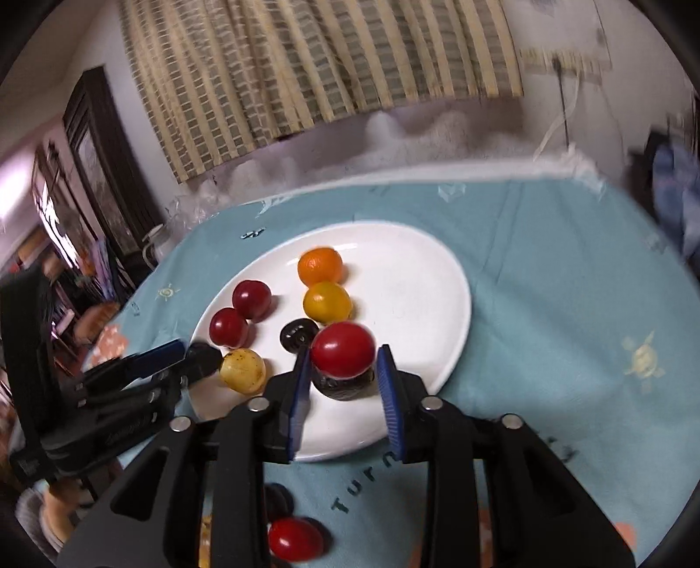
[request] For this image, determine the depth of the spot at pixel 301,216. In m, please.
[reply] The spot at pixel 301,216 has a depth from the camera of 0.430 m.
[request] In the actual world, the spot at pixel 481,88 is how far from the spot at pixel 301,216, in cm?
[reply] The Euclidean distance from the spot at pixel 481,88 to the spot at pixel 301,216 measures 65.6 cm.
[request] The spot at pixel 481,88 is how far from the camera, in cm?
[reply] Measured from the camera, the spot at pixel 481,88 is 54.6 cm away.
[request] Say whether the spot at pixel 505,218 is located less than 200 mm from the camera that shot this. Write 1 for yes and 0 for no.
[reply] 0
